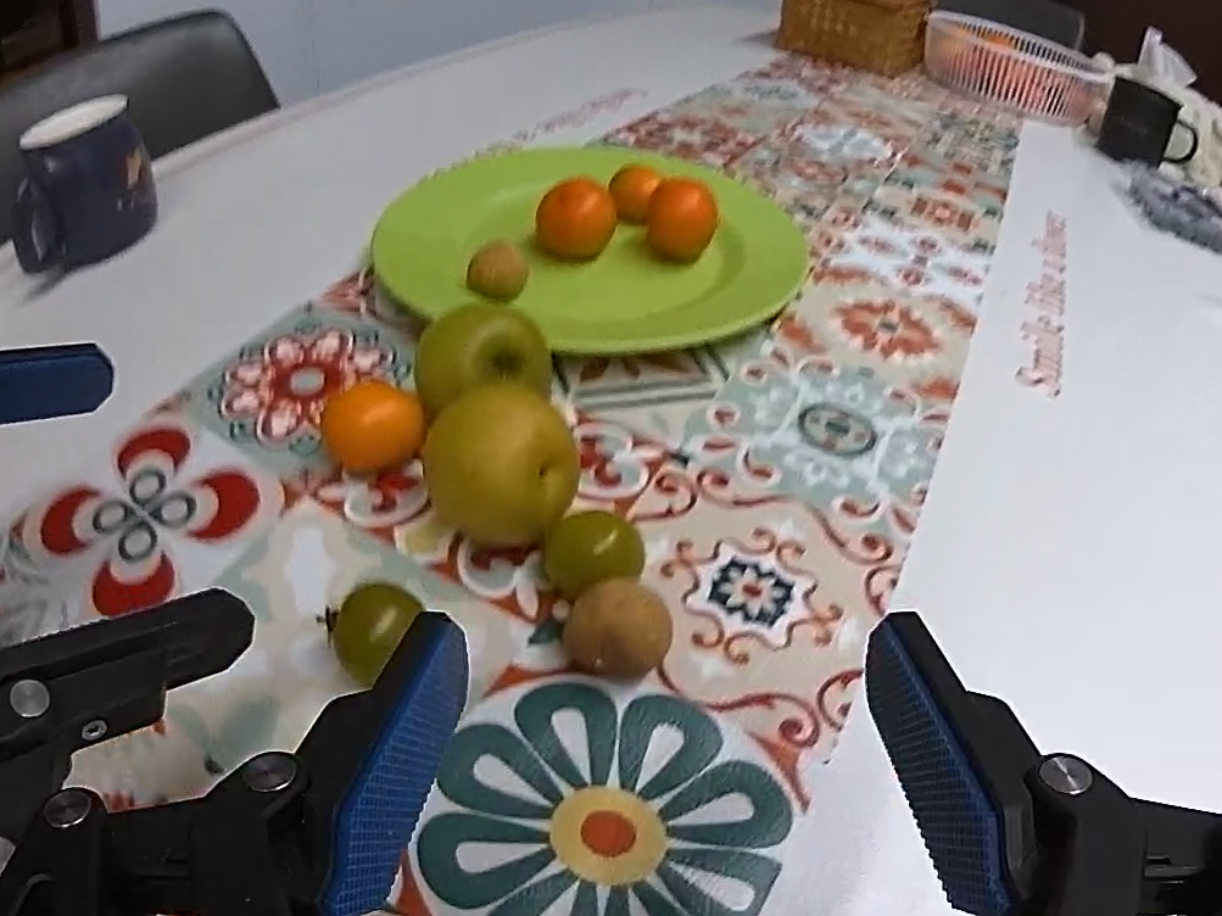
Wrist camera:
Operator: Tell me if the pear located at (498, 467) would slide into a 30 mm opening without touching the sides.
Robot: no
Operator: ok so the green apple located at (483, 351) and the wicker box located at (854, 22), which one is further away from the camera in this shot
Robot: Looks like the wicker box.
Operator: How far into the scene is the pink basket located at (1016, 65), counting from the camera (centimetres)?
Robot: 75.4 cm.
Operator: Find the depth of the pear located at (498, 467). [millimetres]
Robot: Approximately 213 mm.
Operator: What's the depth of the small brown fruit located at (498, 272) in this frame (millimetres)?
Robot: That's 329 mm.
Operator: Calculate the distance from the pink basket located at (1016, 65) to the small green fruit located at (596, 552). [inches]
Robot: Best guess: 32.8 in.
